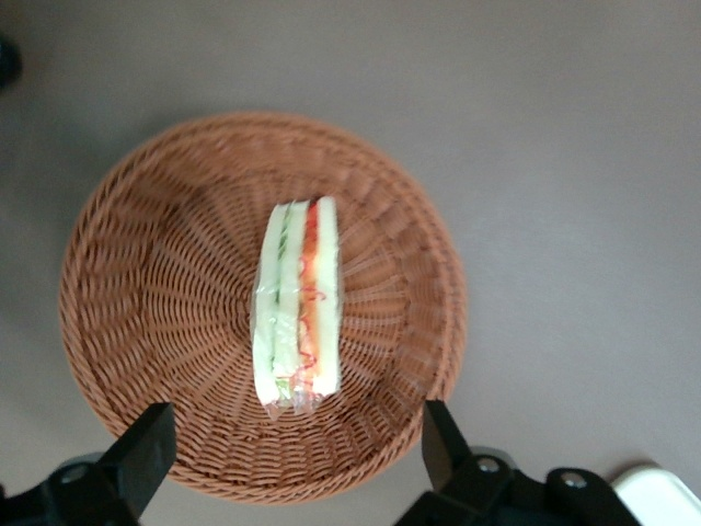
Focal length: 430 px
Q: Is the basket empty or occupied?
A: Occupied, with one item inside
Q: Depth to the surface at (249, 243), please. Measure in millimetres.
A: I'd estimate 340 mm.
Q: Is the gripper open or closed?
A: Open
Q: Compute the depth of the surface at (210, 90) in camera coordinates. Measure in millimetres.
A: Estimated at 331 mm.
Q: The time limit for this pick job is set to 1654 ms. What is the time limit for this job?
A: The time limit is 1654 ms.
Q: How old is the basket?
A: The photo can't show how old the basket is.
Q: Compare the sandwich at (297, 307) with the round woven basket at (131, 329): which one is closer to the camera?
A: The sandwich is in front.
